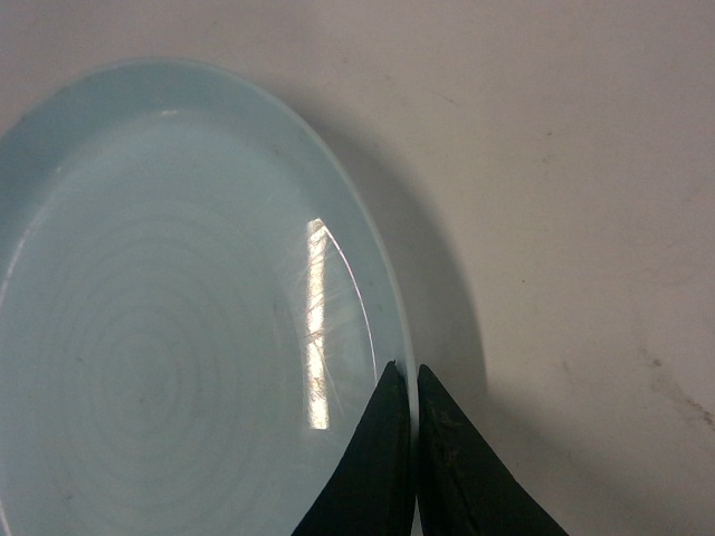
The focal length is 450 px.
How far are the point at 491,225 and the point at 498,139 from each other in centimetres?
2.1

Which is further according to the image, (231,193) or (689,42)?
(231,193)

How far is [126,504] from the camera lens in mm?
127

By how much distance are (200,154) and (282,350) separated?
63mm

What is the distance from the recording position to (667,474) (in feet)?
0.29

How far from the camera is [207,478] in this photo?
117 millimetres

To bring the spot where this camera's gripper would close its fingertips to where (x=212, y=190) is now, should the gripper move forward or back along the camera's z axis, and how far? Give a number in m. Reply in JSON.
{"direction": "forward", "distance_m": 0.024}

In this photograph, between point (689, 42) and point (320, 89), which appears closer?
point (689, 42)

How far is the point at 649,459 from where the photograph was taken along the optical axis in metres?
0.09

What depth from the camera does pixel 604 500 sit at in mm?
93

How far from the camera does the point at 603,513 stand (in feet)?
0.30

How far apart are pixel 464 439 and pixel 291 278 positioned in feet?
0.19

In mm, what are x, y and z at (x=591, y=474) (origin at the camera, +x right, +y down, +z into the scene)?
(48, 41, 93)

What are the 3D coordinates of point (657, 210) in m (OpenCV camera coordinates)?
(0.060, -0.014, 0.092)

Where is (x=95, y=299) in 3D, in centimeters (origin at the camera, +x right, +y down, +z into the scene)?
(-8.3, 0.6, 13.8)

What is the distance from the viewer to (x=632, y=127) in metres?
0.09

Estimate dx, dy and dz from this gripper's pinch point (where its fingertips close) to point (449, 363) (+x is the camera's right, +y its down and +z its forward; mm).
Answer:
(10, -3, 2)

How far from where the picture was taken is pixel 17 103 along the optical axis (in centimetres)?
17.2

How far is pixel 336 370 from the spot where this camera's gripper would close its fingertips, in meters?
0.02

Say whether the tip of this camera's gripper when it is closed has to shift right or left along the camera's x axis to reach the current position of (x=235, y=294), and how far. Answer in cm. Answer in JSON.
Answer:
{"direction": "left", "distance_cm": 4.3}

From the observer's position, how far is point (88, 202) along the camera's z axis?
0.14 m

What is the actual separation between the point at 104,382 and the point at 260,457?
0.06m

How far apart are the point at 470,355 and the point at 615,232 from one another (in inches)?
1.60

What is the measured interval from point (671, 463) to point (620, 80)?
80 millimetres

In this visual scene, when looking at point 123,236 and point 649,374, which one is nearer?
point 649,374
